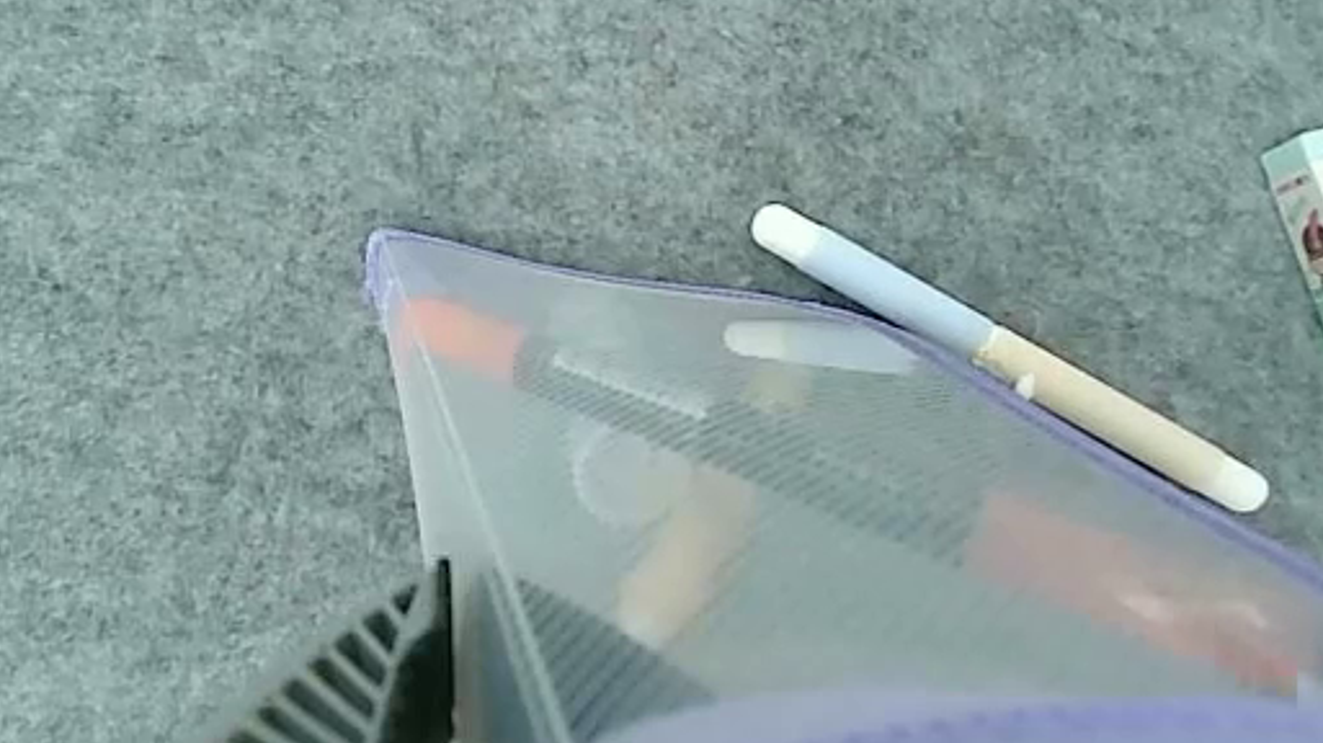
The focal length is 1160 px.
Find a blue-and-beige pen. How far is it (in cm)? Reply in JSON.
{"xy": [1009, 359], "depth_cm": 28.1}
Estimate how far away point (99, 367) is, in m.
0.27
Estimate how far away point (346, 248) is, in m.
0.28
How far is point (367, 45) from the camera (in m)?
0.29
